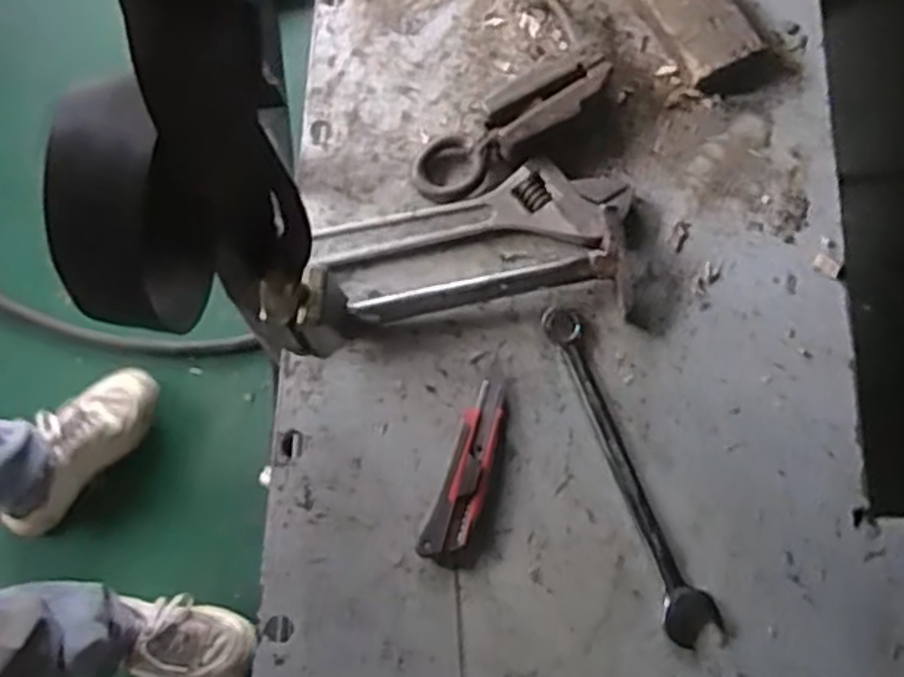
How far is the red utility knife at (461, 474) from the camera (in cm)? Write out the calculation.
Edges: (501, 385), (436, 562)
Physical size across the line of sight ≈ 15.5 cm
Apparent size = sqrt((501 - 436)^2 + (562 - 385)^2) = 189 px
Focal length ≈ 840 px
Distance from the camera = focal length * physical size / apparent size = 840 * 15.5 / 189 = 68.9 cm
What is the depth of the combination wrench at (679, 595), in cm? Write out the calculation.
Edges: (546, 311), (699, 634)
Physical size across the line of sight ≈ 29.9 cm
Apparent size = sqrt((699 - 546)^2 + (634 - 311)^2) = 357 px
Distance from the camera = focal length * physical size / apparent size = 840 * 29.9 / 357 = 70.4 cm
